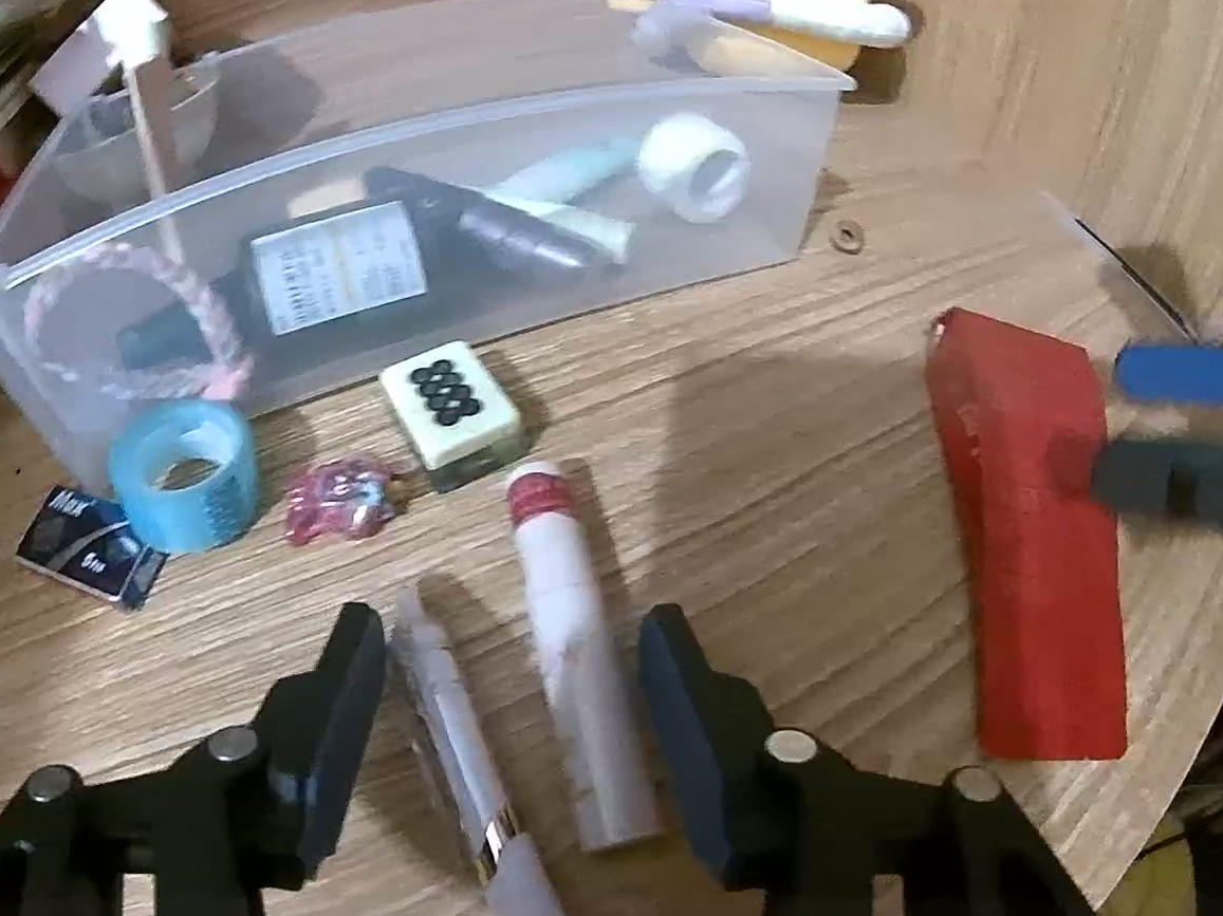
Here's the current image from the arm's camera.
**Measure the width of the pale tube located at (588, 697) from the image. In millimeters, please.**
15 millimeters

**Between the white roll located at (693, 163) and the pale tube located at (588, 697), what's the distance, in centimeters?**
15 centimeters

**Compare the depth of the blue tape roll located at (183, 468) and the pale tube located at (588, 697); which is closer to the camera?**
The pale tube

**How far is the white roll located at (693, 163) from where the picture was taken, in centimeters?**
17 centimeters

